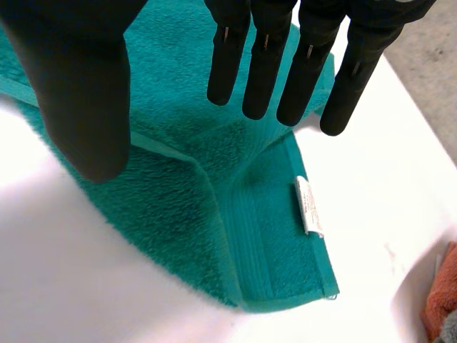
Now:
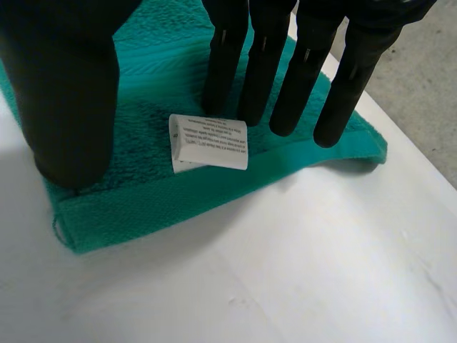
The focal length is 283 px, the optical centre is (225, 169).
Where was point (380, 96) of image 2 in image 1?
[419, 94]
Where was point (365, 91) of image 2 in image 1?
[405, 88]
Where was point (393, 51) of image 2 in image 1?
[441, 52]
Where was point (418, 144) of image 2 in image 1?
[446, 146]
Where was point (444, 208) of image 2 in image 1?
[441, 205]
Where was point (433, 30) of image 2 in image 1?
out of view
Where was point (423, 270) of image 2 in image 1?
[385, 240]
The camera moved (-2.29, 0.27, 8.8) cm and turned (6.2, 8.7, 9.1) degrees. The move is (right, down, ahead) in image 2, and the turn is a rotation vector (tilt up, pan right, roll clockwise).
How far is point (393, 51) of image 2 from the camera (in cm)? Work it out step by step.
Same point in image 1: (441, 52)
Lens distortion: small
Without the rotation = (441, 52) rotated by (-6.2, -8.7, -9.1) degrees = (357, 70)
Parallax in x = 357 - 393 = -36 px
Pixels from centre = 357 - 225 = 132 px
Depth = (focal length * move right - pixels from centre * move ahead) / parallax = (283 * (-2.29) - 132 * 8.8) / (-36) = (-648.07 - 1161.6) / (-36) = -1809.67 / (-36) = 50.3 cm
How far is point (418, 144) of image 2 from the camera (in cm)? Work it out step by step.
Same point in image 1: (446, 146)
Lens distortion: small
Without the rotation = (446, 146) rotated by (-6.2, -8.7, -9.1) degrees = (379, 149)
Parallax in x = 379 - 418 = -39 px
Pixels from centre = 379 - 225 = 154 px
Depth = (focal length * move right - pixels from centre * move ahead) / parallax = (283 * (-2.29) - 154 * 8.8) / (-39) = (-648.07 - 1355.2) / (-39) = -2003.27 / (-39) = 51.4 cm
